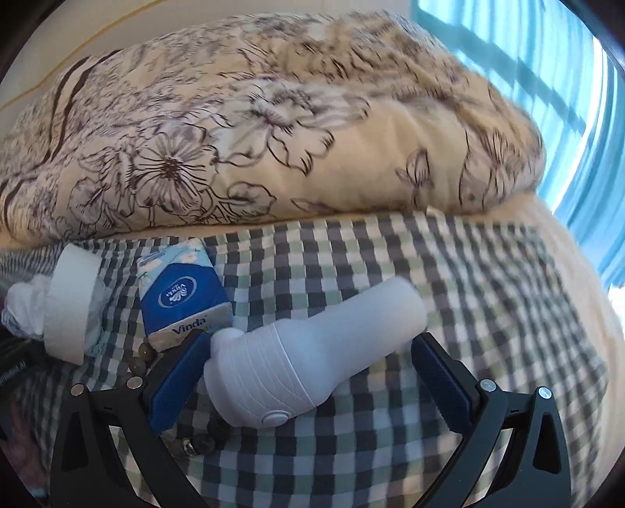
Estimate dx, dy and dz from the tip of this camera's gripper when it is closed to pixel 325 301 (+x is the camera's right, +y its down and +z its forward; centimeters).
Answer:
(0.7, -1.4, 0.9)

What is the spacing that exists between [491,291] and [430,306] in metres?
0.06

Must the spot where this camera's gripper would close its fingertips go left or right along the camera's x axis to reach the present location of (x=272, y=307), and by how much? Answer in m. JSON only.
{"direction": "left", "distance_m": 0.024}

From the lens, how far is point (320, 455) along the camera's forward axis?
83 millimetres

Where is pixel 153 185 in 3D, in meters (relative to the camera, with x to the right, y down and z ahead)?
(-0.132, -0.064, 0.162)

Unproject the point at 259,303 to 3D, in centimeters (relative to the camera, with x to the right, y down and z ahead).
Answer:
(-3.1, 2.4, 14.1)

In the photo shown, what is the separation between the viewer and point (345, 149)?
0.516 feet

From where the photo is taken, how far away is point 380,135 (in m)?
0.15

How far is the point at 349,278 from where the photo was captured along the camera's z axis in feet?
0.48

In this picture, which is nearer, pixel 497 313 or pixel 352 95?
pixel 497 313

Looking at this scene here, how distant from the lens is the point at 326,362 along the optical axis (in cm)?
8.9

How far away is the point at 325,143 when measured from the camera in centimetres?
15.9

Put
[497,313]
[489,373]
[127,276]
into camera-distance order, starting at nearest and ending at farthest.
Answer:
[489,373]
[497,313]
[127,276]

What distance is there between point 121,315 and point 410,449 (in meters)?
0.20

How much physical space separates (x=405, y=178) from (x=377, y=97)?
79mm

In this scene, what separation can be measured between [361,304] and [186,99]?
0.31 m

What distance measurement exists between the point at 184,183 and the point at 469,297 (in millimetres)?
223

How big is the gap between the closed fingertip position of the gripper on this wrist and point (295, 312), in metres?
0.01

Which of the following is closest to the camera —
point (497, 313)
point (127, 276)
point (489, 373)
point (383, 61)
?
point (489, 373)

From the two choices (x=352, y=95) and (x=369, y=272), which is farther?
(x=352, y=95)

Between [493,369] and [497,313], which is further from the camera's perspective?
[497,313]

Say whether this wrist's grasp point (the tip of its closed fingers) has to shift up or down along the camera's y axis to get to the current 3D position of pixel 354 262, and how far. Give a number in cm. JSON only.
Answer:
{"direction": "up", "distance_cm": 3.6}

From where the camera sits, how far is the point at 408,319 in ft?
0.33

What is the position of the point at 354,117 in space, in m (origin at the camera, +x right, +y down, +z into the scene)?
(0.032, -0.109, 0.157)

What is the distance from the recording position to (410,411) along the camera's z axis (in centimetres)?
9.6

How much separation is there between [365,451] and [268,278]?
113 mm

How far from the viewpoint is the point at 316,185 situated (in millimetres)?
167
